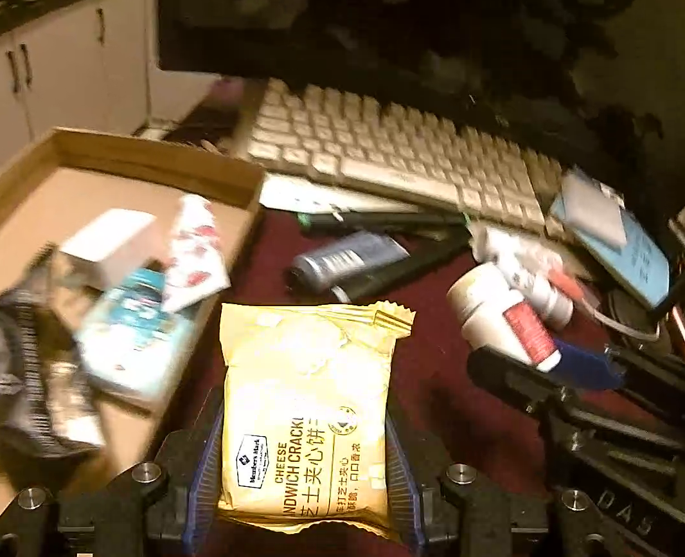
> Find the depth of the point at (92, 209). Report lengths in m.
0.253 meters
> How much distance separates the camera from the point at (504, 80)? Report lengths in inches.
13.4 inches
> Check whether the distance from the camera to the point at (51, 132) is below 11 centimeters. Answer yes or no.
No
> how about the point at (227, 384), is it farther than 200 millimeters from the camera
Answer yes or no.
No
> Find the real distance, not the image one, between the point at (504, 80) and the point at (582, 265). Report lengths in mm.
201 millimeters
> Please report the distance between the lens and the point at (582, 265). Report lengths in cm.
35.5 centimeters
